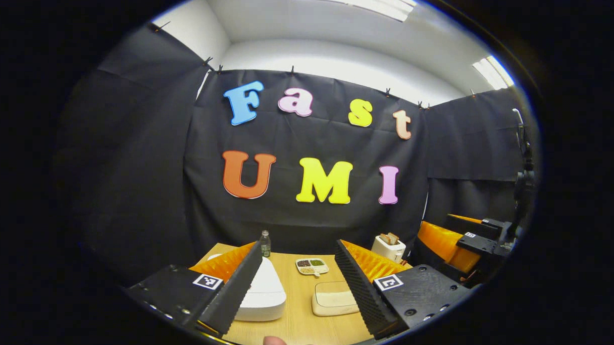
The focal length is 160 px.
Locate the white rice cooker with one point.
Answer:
(266,295)

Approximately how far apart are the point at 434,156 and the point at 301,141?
0.964 meters

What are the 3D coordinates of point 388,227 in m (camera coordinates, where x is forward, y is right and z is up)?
(0.961, 0.568, -0.435)

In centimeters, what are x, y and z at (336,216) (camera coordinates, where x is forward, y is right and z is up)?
(94.4, 18.1, -30.7)

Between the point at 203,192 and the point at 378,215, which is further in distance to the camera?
the point at 378,215

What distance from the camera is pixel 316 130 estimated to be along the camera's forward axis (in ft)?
3.036

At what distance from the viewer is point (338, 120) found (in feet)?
3.086

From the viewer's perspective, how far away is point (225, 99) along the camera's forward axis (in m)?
0.835

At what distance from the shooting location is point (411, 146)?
0.953 m

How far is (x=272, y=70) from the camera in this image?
0.867 metres

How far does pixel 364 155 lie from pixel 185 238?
1.287m

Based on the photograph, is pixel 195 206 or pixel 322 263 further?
pixel 195 206

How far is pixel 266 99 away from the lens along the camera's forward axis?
87.4 centimetres

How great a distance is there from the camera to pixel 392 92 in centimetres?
104.3

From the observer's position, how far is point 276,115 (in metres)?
0.889

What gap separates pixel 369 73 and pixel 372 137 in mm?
758

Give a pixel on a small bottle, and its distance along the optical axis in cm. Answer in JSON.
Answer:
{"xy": [266, 243], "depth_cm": 66.2}

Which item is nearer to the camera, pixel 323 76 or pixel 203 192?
pixel 203 192

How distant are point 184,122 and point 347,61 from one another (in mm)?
1392
